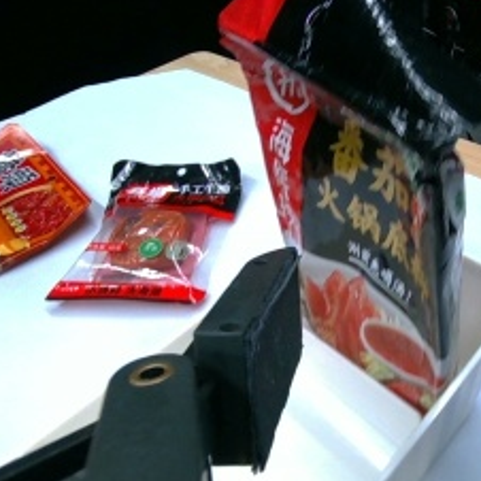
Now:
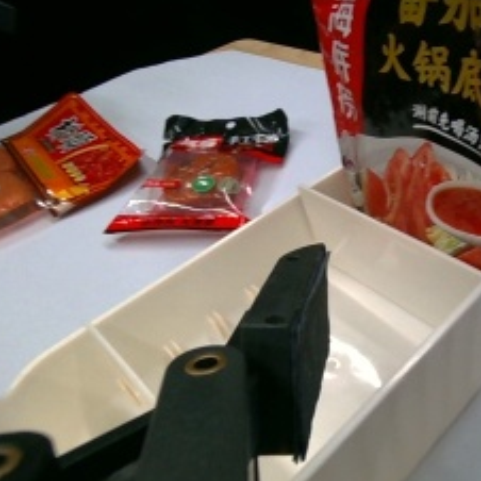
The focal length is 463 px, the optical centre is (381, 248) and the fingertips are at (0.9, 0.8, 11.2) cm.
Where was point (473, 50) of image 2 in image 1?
[399, 221]
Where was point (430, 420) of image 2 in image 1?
out of view
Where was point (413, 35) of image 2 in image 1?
[346, 188]
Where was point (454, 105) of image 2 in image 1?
[384, 256]
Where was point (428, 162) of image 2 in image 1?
[362, 295]
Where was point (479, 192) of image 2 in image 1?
[406, 338]
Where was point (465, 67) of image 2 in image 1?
[392, 230]
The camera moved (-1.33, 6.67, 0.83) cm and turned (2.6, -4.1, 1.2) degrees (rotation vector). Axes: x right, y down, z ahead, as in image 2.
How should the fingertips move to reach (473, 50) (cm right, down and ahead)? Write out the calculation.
Same point in image 1: (399, 221)
Lens distortion: small
With the camera's turn undone = (399, 221) rotated by (-2.6, 4.1, -1.2) degrees = (432, 241)
Disparity in y = 241 - 50 = 191 px
Pixels from centre = 241 - 248 = -7 px
Depth = (focal length * move down - pixels from centre * move ahead) / disparity = (463 * 6.67 - (-7) * 0.83) / 191 = (3088.21 - (-5.81)) / 191 = 3094.02 / 191 = 16.2 cm
Right of the camera = (x - centre x) * depth / focal length = (473 - 381) * 16.2 / 463 = 3.2 cm
Down from the camera = (y - centre y) * depth / focal length = (50 - 248) * 16.2 / 463 = -6.9 cm
From the fingertips = (right, down, depth) - fingertips = (3.2, -6.9, 16.2) - (0.9, 0.8, 11.2) = (2.3, -7.7, 5.0) cm
Would the fingertips close on that exact spot? no
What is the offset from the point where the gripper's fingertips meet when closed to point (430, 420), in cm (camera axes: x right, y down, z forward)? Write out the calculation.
Same point in image 1: out of view, so can't triangulate
Depth by eye ~ 16.8 cm
Right of the camera = (x - centre x) * depth / focal length = (430 - 381) * 16.8 / 463 = 1.8 cm
Down from the camera = (y - centre y) * depth / focal length = (420 - 248) * 16.8 / 463 = 6.2 cm
From the fingertips = (right, down, depth) - fingertips = (1.8, 6.2, 16.8) - (0.9, 0.8, 11.2) = (0.9, 5.4, 5.6) cm
Would the fingertips close on that exact spot? no
